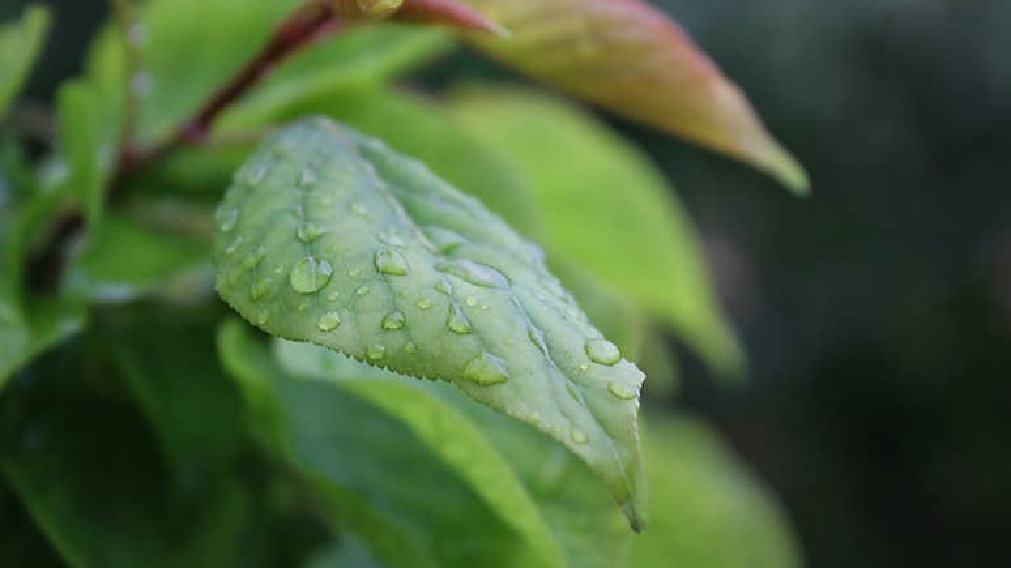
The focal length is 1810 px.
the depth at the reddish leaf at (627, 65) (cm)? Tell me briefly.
Roughly 22.7 cm.
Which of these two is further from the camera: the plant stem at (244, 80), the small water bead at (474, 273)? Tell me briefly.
The plant stem.
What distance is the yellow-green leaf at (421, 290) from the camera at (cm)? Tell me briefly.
About 17.7 cm.
